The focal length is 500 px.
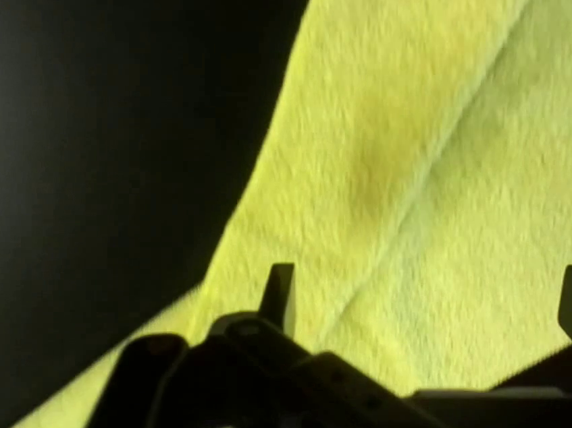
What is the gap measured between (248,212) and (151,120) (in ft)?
0.178

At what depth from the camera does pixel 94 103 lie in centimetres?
19.6

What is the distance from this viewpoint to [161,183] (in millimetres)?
212

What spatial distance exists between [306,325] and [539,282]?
5.00 inches

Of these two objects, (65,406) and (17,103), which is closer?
(17,103)

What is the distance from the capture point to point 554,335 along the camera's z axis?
0.889 ft

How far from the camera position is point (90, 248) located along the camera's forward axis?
0.726 feet

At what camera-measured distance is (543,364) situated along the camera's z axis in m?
0.280

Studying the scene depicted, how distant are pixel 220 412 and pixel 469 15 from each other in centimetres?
16.6

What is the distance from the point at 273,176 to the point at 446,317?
0.123 meters

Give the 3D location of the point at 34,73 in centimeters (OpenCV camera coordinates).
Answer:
(-9.0, -5.1, 19.0)

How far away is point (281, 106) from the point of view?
203 millimetres

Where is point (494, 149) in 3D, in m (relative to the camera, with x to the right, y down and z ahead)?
(0.095, -0.030, 0.218)

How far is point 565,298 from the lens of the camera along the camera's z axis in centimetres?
15.1

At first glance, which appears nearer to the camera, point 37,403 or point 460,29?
point 460,29

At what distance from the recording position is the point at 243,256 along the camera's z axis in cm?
22.6

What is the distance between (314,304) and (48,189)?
12.2cm

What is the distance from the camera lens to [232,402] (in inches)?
4.58

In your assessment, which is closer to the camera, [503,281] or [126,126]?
[126,126]

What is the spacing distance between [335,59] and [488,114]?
0.073 m

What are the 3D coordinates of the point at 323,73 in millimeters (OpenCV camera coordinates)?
(15, -56, 198)
